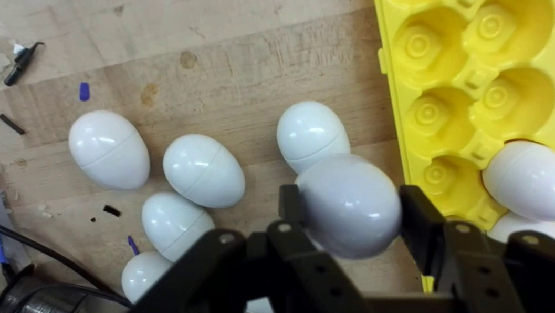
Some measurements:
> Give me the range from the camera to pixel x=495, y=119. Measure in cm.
About 26.7 cm
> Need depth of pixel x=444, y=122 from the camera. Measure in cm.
About 27.1 cm
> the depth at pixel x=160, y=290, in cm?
About 9.4 cm
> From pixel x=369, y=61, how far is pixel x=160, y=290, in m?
About 0.219 m
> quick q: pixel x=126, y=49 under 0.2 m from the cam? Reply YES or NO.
NO
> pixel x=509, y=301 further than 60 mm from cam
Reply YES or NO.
YES
